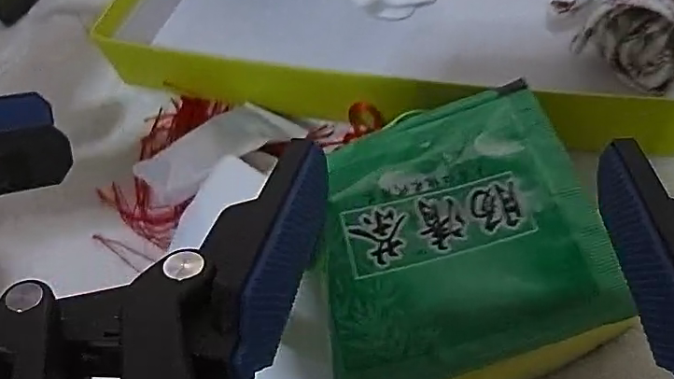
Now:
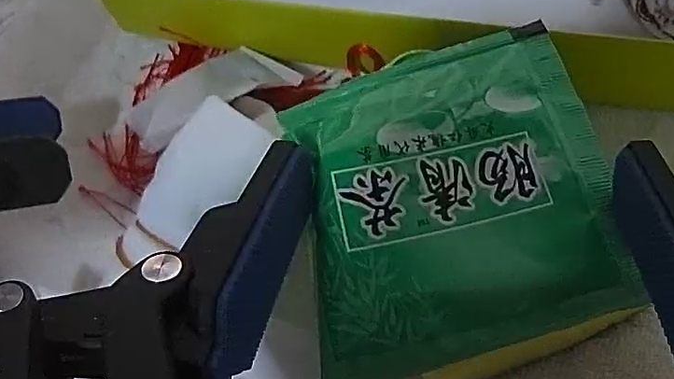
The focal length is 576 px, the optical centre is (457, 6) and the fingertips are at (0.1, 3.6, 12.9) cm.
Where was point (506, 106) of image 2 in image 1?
[493, 151]
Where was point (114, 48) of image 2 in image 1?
[116, 100]
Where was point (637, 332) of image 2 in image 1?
[622, 351]
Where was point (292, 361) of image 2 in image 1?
out of view
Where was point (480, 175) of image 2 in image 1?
[472, 210]
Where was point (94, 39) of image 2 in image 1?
[95, 91]
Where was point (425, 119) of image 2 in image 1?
[421, 165]
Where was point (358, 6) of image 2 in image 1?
[354, 67]
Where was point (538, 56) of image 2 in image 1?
[521, 107]
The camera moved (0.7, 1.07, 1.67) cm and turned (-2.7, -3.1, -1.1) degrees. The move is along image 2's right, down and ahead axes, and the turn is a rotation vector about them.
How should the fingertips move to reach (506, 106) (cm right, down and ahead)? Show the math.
In image 1: (493, 151)
Lens distortion: too large to triangulate
Depth by eye: about 12.2 cm
Right of the camera = (x - centre x) * depth / focal length = (506 - 457) * 12.2 / 576 = 1.0 cm
Down from the camera = (y - centre y) * depth / focal length = (106 - 6) * 12.2 / 576 = 2.1 cm
From the fingertips = (right, down, depth) - fingertips = (1.0, 2.1, 12.2) - (0.1, 3.6, 12.9) = (0.9, -1.5, -0.7) cm
Between the fingers? maybe
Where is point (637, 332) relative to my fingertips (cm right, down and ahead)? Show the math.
In image 1: (622, 351)
Lens distortion: too large to triangulate
Depth by eye: about 11.8 cm
Right of the camera: about 4.3 cm
Down from the camera: about 7.9 cm
From the fingertips = (right, down, depth) - fingertips = (4.3, 7.9, 11.8) - (0.1, 3.6, 12.9) = (4.2, 4.3, -1.1) cm
Between the fingers? no
